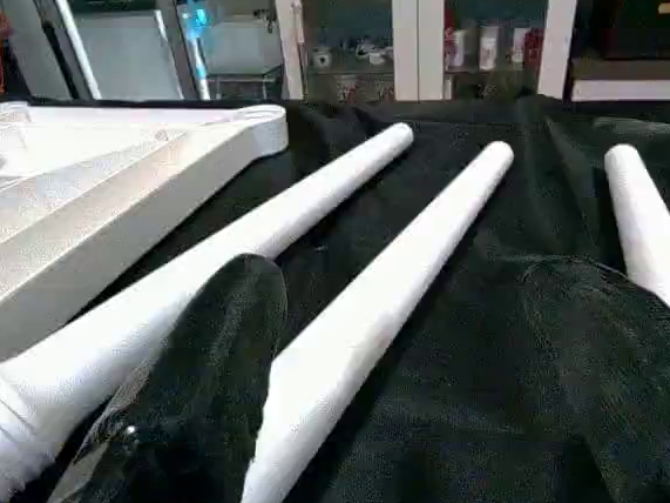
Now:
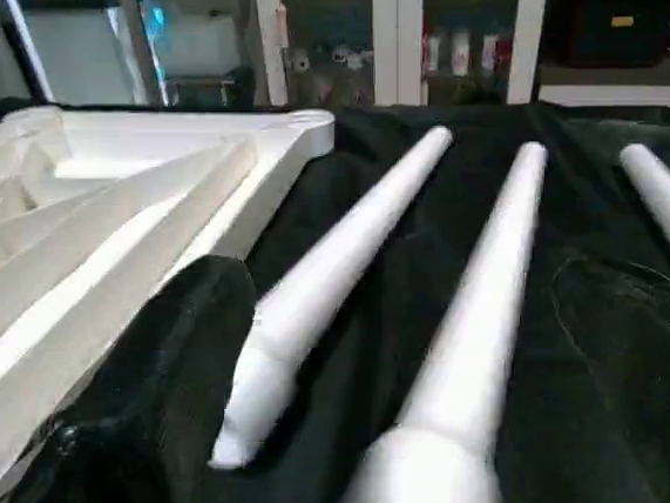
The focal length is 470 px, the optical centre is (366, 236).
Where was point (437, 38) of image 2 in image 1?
[462, 31]
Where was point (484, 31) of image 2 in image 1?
[514, 22]
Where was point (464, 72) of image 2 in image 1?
[490, 67]
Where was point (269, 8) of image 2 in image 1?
[286, 3]
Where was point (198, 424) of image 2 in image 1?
on the gripper
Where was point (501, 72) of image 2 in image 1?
[531, 66]
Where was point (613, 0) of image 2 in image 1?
out of view
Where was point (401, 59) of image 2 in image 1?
[422, 54]
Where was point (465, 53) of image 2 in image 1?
[491, 46]
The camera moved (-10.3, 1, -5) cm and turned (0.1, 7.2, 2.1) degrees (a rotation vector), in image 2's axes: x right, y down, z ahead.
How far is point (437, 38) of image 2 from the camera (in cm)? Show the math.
Match in image 1: (462, 31)
Lens distortion: small
Corrected for the turn = (462, 31) rotated by (-0.1, -7.2, -2.1) degrees = (394, 33)
Parallax in x = 394 - 437 = -43 px
Pixels from centre = 394 - 366 = 28 px
Depth = (focal length × move right - pixels from centre × move ahead) / parallax = (470 × (-10.3) - 28 × (-5)) / (-43) = (-4841 - (-140)) / (-43) = -4701 / (-43) = 109.3 cm
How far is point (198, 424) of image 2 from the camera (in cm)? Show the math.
Match in image 1: it moves with the camera, so can't triangulate
Estimated depth ≈ 7.5 cm
